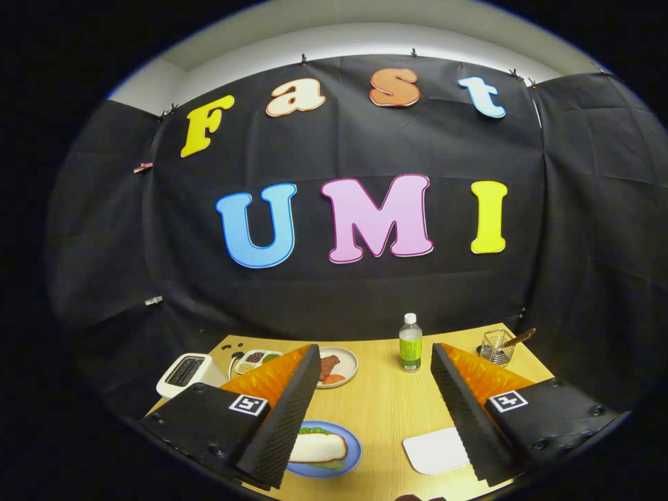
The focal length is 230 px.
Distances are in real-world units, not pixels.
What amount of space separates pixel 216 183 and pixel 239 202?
6.00 inches

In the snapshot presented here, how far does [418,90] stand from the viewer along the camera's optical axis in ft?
1.98

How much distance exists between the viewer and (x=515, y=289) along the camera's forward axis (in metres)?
0.70

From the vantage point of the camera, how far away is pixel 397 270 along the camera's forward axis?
2.409ft

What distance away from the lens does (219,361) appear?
0.65 metres

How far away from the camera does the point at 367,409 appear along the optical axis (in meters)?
0.41

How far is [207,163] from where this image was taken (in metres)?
0.77

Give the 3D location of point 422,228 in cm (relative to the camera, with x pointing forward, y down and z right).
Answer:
(69.8, -8.4, 28.5)

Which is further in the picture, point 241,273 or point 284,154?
point 241,273

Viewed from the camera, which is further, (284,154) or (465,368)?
(284,154)

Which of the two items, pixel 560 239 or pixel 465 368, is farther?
pixel 560 239

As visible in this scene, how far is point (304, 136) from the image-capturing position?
0.69 m

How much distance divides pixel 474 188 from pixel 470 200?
2.11 inches

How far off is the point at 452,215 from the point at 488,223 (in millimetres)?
148

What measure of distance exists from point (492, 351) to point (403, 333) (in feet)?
0.88

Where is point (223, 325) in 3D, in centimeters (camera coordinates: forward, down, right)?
(89.0, 37.1, -51.2)

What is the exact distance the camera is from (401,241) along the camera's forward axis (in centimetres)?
71.4
